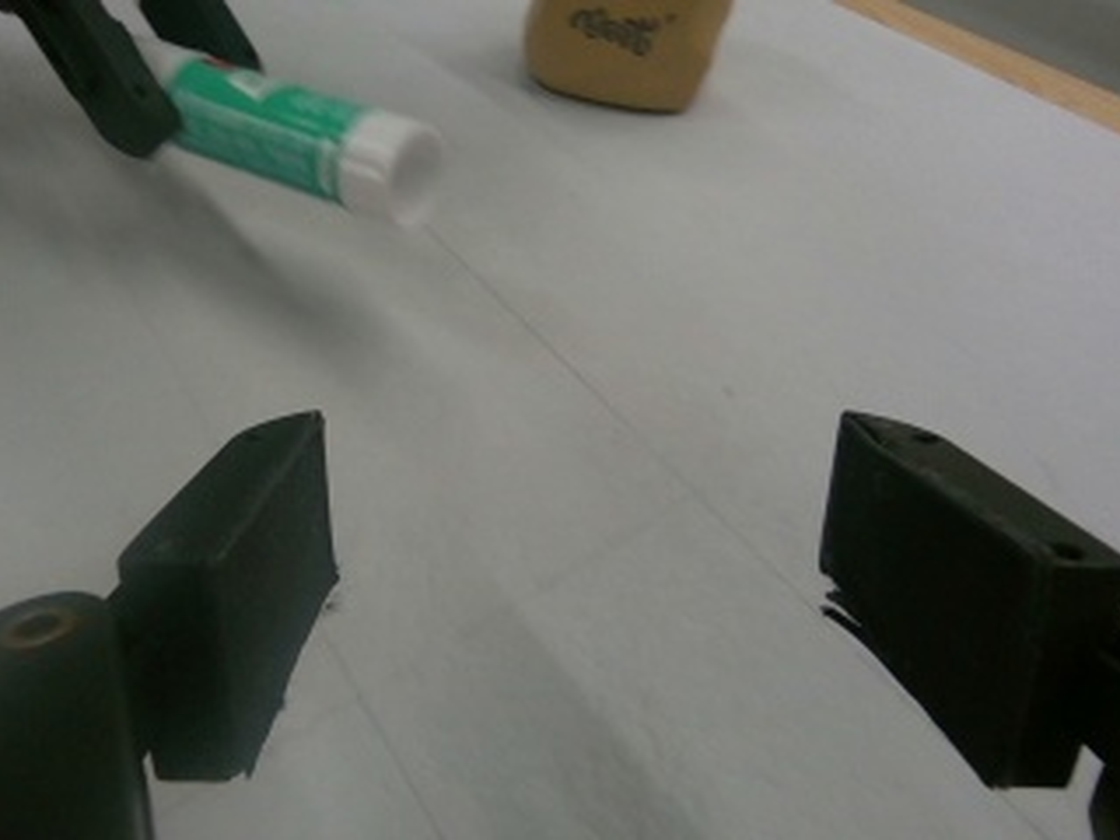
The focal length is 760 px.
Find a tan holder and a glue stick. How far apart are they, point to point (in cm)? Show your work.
Tan holder: pixel (624, 47), depth ≈ 29.4 cm
Glue stick: pixel (295, 138), depth ≈ 18.0 cm
Offset across the image ≈ 12.3 cm
Depth offset = 29.4 - 18.0 = 11.4 cm
Distance = √(offset across the image² + depth offset²) = √(12.3² + 11.4²) = 16.8 cm
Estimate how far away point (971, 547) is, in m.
0.074
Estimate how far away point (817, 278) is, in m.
0.251
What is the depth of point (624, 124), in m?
0.309
